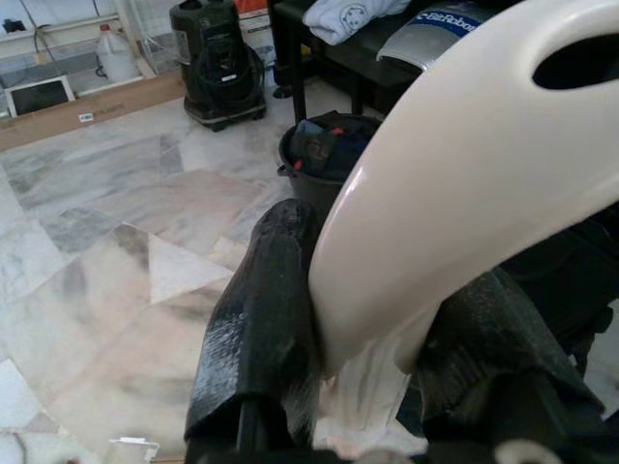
Q1. What's the depth to the dustpan handle at pixel (465, 192)?
A1. The dustpan handle at pixel (465, 192) sits about 7.2 centimetres away.

Q2. Can you tell how far the surface at (339, 438) is from the camera?
A2. The surface at (339, 438) sits about 8.6 centimetres away.

Q3. So how far away from us is the surface at (498, 64) in this picture?
A3. Close to 6.9 centimetres.

